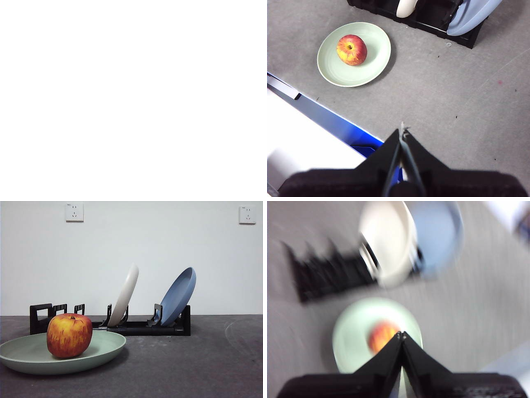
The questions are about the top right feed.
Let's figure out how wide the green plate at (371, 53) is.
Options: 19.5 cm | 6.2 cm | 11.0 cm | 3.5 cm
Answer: 19.5 cm
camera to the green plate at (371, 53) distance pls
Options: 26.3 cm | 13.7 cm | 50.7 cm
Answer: 50.7 cm
